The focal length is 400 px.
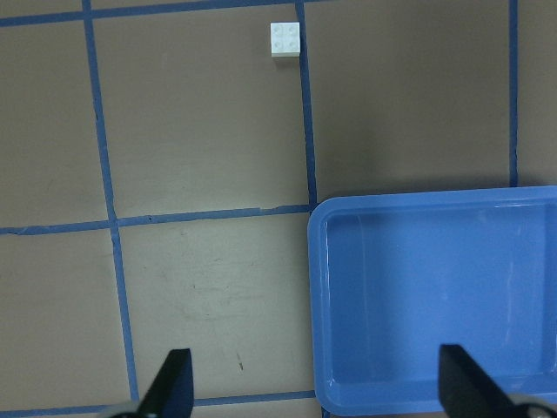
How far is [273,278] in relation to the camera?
49.6cm

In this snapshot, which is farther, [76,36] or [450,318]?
[450,318]

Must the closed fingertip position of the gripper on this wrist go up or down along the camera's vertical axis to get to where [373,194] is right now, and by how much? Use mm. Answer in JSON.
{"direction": "up", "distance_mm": 77}

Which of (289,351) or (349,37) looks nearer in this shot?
(349,37)

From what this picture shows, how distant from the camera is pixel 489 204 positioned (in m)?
0.48

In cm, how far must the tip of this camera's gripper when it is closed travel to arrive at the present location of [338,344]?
36.6

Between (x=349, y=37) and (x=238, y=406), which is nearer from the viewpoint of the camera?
(x=349, y=37)

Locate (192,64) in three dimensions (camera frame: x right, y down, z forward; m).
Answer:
(-0.101, -0.169, 0.465)

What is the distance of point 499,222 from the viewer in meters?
0.48

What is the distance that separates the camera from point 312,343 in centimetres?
50.3

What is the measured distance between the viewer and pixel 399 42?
462 mm

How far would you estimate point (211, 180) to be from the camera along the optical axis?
0.48m

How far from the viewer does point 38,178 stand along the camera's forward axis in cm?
47.9

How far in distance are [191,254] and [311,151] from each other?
0.19 m

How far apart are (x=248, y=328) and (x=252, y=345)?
22 millimetres

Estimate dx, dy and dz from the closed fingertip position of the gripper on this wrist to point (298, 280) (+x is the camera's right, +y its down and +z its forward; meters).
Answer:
(0.009, 0.029, 0.336)

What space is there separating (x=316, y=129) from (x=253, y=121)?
0.243 feet

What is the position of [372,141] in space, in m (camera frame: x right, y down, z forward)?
(0.109, -0.082, 0.476)

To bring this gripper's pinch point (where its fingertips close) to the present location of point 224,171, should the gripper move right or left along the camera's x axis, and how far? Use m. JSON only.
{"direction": "left", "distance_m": 0.079}

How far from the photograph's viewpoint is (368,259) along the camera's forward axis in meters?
0.49

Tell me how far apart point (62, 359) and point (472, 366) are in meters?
0.53

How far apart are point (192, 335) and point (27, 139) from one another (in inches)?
12.06

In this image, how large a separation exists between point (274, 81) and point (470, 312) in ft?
1.21

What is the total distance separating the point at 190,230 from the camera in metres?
0.49

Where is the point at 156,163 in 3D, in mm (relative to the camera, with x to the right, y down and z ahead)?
(-147, -56, 478)
